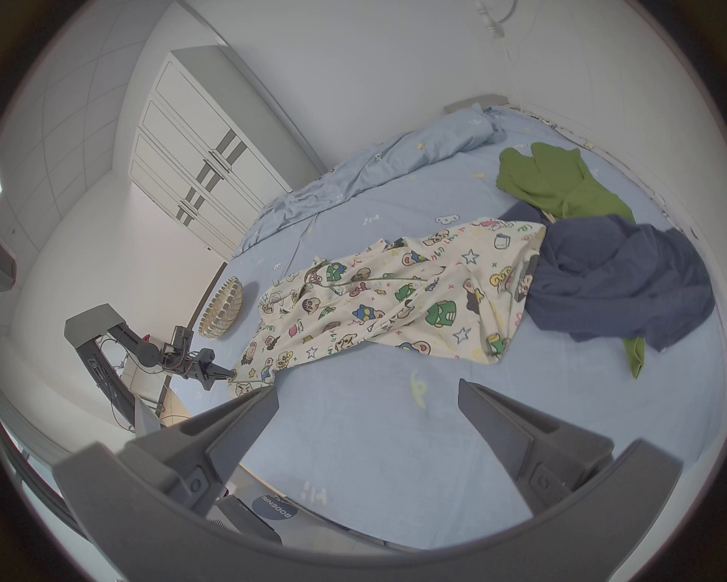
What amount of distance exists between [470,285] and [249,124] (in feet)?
5.500

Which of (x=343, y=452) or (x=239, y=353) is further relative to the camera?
(x=239, y=353)

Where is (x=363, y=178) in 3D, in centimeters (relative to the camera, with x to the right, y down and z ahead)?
(0.1, -43.5, 69.2)

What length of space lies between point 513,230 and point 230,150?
1.708m

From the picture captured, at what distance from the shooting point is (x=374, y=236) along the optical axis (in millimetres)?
500

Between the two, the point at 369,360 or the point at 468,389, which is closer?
the point at 468,389

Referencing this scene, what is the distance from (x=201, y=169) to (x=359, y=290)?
6.037 feet

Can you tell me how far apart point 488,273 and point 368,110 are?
5.401ft

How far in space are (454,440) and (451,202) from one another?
474 millimetres

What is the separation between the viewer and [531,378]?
0.180 m

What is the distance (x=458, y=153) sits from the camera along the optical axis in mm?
543

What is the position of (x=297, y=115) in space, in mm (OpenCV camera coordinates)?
(-543, -1449, 1231)

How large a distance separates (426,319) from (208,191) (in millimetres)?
2054

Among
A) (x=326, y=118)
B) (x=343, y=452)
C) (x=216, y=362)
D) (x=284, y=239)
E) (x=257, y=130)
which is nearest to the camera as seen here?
(x=343, y=452)

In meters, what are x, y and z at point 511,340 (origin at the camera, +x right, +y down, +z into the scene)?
(0.197, 0.065, 0.217)

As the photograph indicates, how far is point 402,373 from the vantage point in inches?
10.75

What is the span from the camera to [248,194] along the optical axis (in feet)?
4.520

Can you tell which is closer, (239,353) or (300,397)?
(300,397)

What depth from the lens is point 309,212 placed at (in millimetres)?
842

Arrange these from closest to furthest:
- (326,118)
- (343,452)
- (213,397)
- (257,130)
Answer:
(343,452)
(213,397)
(257,130)
(326,118)

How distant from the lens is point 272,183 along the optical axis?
1293mm

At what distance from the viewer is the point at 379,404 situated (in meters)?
0.261

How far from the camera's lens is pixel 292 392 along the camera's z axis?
1.145 feet
